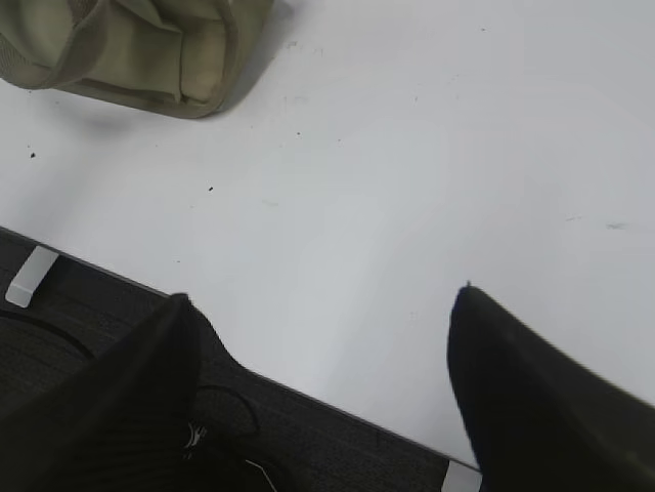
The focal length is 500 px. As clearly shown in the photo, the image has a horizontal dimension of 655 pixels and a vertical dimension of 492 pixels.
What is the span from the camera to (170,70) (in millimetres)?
399

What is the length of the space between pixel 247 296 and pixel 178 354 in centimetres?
23.8

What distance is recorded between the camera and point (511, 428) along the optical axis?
0.288ft

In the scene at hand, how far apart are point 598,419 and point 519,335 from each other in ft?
0.086

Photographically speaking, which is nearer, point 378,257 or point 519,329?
point 519,329

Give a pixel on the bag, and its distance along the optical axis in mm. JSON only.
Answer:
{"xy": [134, 46], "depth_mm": 387}

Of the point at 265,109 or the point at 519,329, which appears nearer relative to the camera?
the point at 519,329

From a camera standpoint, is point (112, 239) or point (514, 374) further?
point (112, 239)

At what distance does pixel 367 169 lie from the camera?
0.378 meters

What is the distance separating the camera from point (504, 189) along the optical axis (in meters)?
0.363

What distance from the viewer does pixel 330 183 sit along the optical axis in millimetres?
375

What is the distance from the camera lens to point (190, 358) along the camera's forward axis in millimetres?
113

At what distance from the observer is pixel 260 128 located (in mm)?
402

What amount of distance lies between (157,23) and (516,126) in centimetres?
28.0

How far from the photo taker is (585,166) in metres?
0.366

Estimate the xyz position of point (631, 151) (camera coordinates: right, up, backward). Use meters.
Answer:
(0.220, 0.056, -0.369)

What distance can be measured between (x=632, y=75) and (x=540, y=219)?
0.155 metres

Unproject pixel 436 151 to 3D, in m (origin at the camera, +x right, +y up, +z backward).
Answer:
(0.081, 0.058, -0.382)
